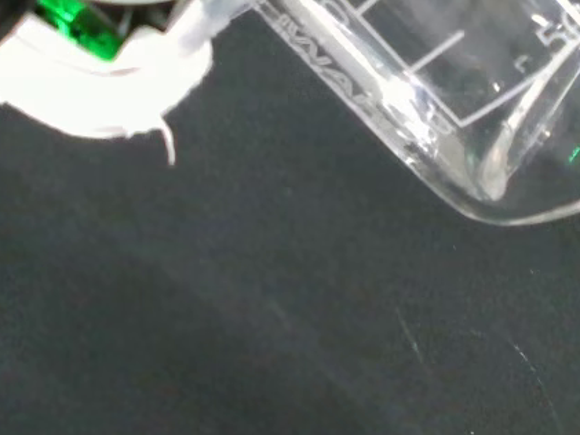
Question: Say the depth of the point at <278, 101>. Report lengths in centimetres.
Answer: The camera is 25.0 cm from the point at <278, 101>.

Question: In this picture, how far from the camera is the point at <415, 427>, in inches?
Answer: Its depth is about 9.2 in.

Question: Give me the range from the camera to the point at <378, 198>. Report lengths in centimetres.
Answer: Around 25.1 cm.

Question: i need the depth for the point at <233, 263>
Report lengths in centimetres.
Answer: The camera is 23.3 cm from the point at <233, 263>.

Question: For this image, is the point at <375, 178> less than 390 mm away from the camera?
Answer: yes

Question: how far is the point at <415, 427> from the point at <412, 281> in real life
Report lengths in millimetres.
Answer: Close to 42 mm.

